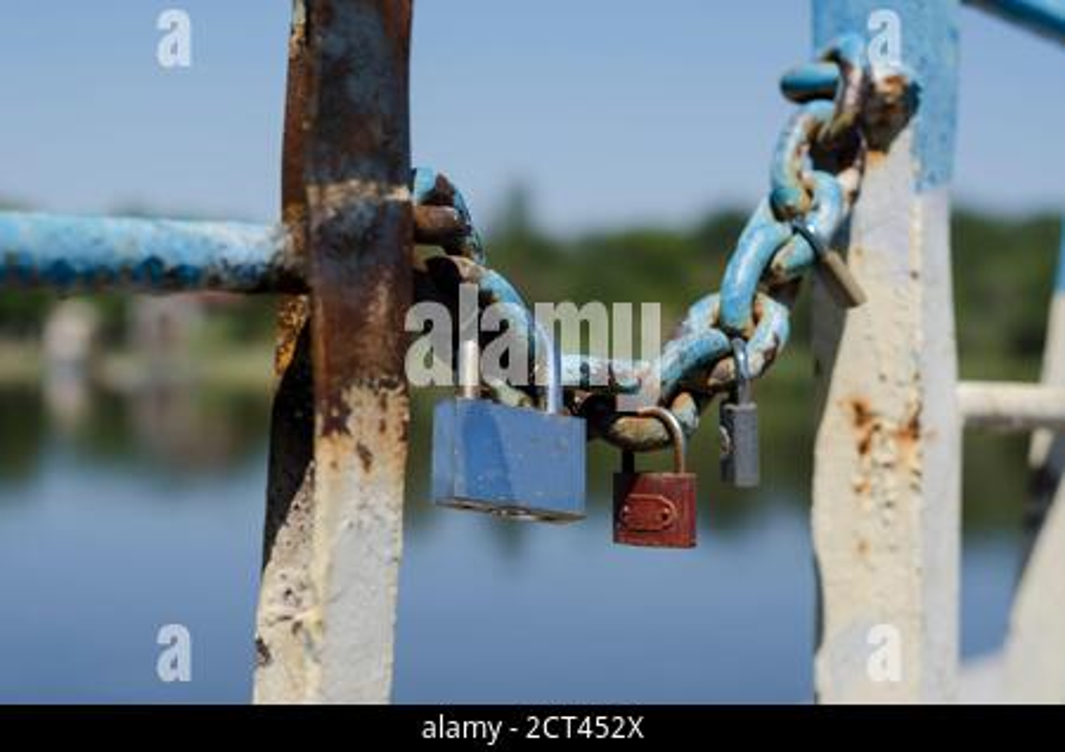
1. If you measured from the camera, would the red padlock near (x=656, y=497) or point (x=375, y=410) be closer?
Point (x=375, y=410)
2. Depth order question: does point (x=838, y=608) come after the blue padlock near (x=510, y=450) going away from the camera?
Yes
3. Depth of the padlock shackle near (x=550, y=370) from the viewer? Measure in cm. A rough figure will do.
114 centimeters
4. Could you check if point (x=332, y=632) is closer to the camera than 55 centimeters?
No
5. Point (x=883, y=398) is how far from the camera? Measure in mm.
1509 millimeters
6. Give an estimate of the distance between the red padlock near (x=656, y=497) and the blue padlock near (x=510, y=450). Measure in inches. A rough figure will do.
6 inches
